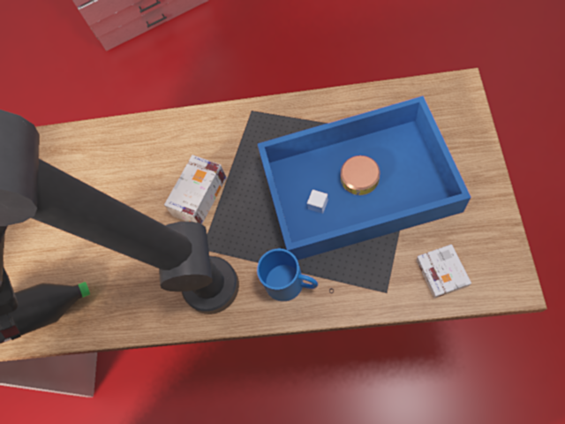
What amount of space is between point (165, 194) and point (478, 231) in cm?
69.6

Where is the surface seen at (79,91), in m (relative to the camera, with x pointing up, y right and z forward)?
(0.576, -0.968, 2.393)

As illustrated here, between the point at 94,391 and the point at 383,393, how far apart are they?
3.380 ft

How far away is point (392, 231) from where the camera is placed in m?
1.056

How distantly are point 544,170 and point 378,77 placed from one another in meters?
0.783

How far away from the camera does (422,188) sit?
109.2 cm

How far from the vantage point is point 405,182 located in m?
1.102

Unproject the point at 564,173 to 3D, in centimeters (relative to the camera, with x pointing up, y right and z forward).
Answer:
(14.7, 108.3, 192.2)

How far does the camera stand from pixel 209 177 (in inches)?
43.37

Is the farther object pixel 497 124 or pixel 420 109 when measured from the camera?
pixel 497 124

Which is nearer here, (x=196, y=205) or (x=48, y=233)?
(x=196, y=205)

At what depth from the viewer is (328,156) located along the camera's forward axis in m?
1.152

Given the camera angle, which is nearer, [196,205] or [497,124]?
[196,205]

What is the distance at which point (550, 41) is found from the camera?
7.129ft

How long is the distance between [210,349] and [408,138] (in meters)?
1.096

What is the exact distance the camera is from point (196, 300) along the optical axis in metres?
1.020

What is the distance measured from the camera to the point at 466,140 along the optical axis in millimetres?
1128
